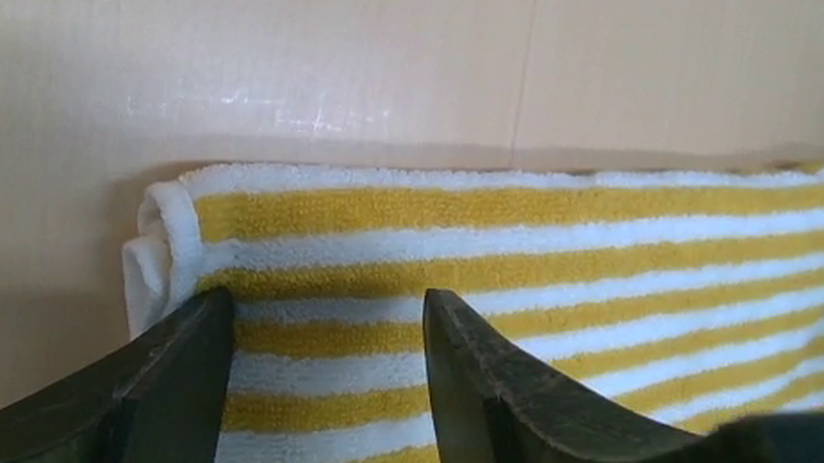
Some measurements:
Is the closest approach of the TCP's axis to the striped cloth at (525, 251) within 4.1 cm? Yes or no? no
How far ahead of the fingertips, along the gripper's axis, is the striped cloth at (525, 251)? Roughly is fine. 3 cm
